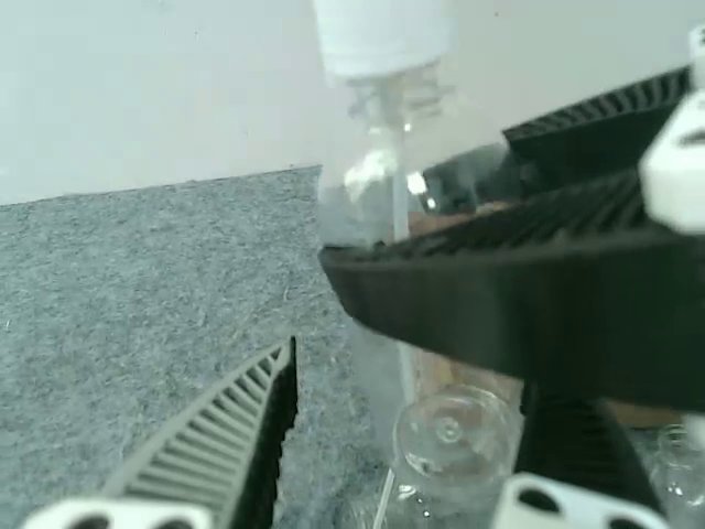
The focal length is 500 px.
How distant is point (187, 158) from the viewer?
1.810 ft

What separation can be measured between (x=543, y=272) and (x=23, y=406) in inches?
14.06

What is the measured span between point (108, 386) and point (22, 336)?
0.297 feet

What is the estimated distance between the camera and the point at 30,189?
20.62 inches

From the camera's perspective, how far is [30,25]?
43.3 centimetres

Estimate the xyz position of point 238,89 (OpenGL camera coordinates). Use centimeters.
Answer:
(-11.8, 18.5, -52.0)

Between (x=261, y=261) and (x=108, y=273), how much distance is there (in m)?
0.13

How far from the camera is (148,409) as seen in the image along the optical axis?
315 mm

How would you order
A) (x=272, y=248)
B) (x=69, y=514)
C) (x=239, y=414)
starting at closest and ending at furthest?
(x=69, y=514)
(x=239, y=414)
(x=272, y=248)

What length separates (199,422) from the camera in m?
0.09

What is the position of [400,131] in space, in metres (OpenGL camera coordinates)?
(0.010, 0.027, -0.098)

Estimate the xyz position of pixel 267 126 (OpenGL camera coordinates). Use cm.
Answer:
(-9.4, 15.7, -55.3)

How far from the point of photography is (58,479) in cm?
28.0

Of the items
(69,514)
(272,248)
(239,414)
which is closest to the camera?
(69,514)

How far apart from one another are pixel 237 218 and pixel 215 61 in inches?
6.29

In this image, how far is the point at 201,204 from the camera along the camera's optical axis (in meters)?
0.50

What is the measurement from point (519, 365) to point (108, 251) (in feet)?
1.45

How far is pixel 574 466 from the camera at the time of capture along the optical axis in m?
0.08

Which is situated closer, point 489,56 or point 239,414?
point 239,414

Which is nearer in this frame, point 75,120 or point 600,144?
point 600,144

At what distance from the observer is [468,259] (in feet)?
0.23

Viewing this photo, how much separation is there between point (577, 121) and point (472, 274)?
0.06 m

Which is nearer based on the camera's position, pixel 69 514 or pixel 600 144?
pixel 69 514
